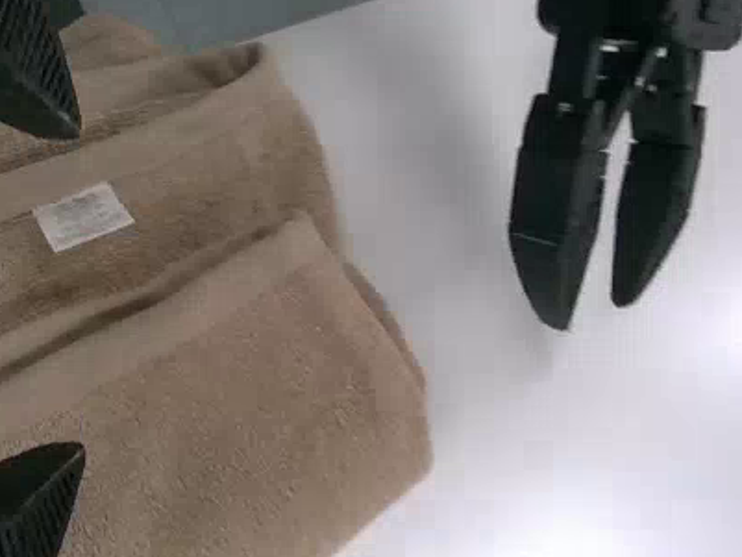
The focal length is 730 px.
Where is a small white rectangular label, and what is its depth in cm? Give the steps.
Position in the image: (86, 219)
Opposite edges: (42, 232), (120, 202)
Size in pixels = √((120 − 42)² + (232 − 202)²) = 84 px
Actual size ≈ 2.9 cm
Distance = focal length × actual size / size in pixels = 730 × 2.9 / 84 = 25.2 cm
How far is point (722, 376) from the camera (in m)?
0.475
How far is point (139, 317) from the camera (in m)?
0.251
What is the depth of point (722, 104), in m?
0.517
